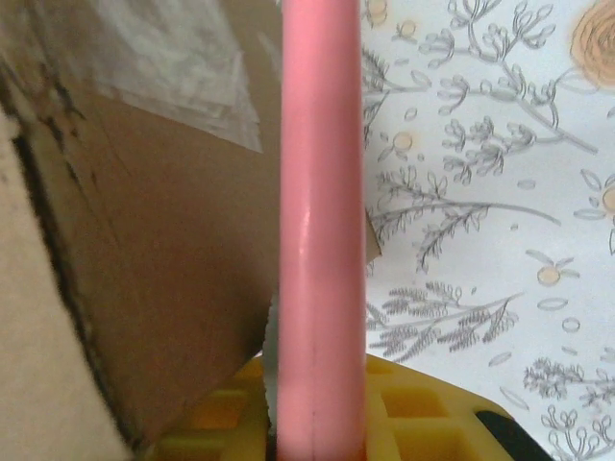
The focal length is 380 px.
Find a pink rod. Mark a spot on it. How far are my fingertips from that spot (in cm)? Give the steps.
Where the fingertips would meet: pixel (315, 373), depth ≈ 9.3 cm
Pink rod: pixel (321, 378), depth ≈ 5.4 cm
Forward = object depth − fingertip depth = 5.4 − 9.3 = -3.9 cm
Right of the fingertips ≈ 0.0 cm
Down from the fingertips ≈ -1.4 cm
Distance = √(forward² + right² + down²) = √((-3.9)² + 0.0² + (-1.4)²) = 4.1 cm
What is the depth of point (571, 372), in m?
0.16
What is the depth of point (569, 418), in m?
0.16
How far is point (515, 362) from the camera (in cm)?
17.0
